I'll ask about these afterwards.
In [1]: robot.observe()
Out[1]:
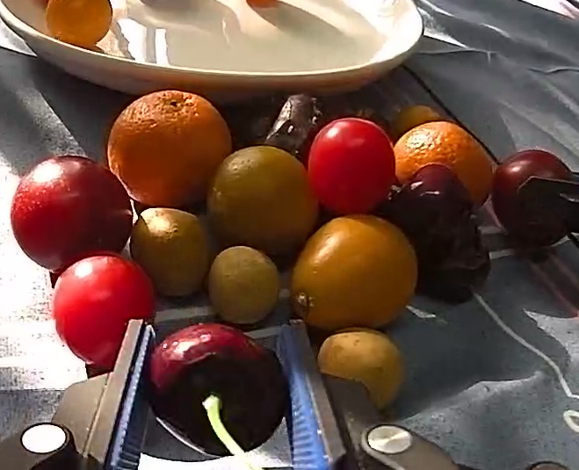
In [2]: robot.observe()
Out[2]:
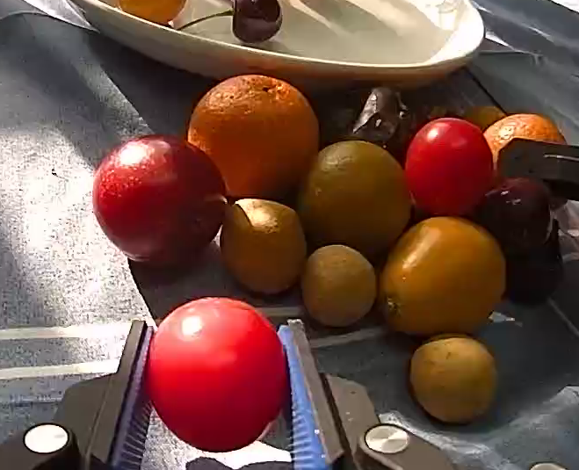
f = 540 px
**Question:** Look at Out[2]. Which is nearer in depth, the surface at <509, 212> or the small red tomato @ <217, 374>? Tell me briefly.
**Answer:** the small red tomato @ <217, 374>

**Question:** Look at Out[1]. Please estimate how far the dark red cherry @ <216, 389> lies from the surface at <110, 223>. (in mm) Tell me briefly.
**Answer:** About 73 millimeters, straight-line.

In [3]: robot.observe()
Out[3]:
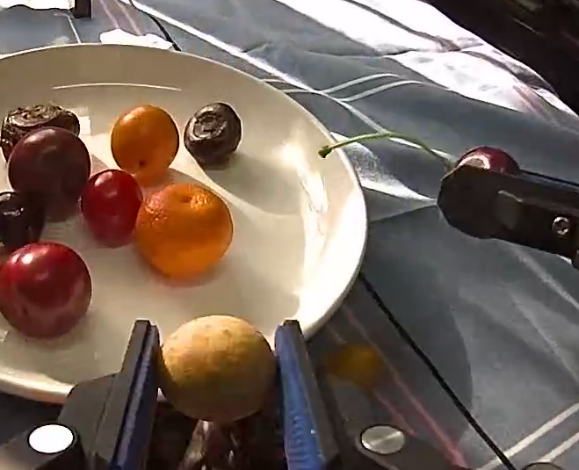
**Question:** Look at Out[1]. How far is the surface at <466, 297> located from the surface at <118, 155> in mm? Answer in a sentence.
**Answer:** I get 137 millimeters.

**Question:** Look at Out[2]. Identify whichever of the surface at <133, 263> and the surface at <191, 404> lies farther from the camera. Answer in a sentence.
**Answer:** The surface at <133, 263> is deeper.

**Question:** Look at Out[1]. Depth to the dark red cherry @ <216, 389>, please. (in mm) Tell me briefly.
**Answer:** Roughly 102 millimeters.

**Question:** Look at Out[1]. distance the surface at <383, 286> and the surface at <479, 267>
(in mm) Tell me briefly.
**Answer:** Around 51 millimeters, point to point.

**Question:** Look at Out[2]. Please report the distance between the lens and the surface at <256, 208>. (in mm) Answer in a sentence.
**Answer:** It's 157 millimeters away.

